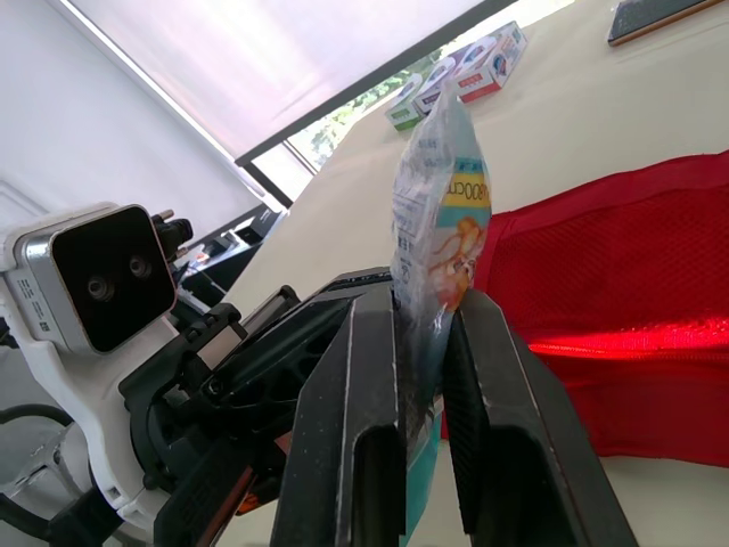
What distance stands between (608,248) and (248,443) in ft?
0.712

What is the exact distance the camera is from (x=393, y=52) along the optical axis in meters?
0.854

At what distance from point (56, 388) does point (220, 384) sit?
2.36 inches

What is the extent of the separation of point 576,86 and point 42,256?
439 millimetres

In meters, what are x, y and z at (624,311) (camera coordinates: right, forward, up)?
(0.128, 0.219, -0.019)

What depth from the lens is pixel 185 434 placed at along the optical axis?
13.6cm

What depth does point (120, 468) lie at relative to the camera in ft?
0.467

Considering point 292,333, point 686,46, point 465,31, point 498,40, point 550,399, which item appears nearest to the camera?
point 550,399

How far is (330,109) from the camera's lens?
1046 mm

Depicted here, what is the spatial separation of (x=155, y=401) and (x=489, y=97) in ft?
1.632

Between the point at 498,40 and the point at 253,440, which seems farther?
the point at 498,40

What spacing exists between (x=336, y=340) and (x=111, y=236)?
118 millimetres

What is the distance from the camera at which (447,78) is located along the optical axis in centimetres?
55.3

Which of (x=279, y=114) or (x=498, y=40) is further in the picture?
(x=279, y=114)

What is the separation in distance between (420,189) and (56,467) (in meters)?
0.185

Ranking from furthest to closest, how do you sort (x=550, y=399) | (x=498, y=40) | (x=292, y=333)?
(x=498, y=40)
(x=292, y=333)
(x=550, y=399)

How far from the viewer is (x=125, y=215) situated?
0.524 feet

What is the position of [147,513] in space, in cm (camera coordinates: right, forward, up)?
(-7.0, 14.0, -7.6)

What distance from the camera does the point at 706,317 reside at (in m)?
0.192

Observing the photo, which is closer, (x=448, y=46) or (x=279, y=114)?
(x=448, y=46)

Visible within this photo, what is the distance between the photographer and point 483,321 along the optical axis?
0.074m

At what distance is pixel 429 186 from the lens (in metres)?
0.077

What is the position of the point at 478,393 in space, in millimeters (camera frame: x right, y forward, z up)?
(16, 62, -17)
